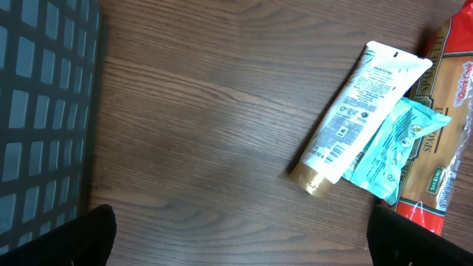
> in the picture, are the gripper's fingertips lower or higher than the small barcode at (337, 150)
lower
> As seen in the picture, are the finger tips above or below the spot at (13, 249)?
above
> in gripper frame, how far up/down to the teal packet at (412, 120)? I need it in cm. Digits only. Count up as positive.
-3.7
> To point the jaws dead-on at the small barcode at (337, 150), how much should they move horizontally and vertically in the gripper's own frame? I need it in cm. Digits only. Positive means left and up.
[-11.4, -6.4]
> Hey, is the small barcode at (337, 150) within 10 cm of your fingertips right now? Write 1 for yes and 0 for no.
0
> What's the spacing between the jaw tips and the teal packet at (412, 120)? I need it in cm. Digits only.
28.0
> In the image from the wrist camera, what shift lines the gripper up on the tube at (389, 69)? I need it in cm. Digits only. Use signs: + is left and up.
[-18.4, 1.5]
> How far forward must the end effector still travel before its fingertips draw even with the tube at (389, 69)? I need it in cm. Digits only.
22.2
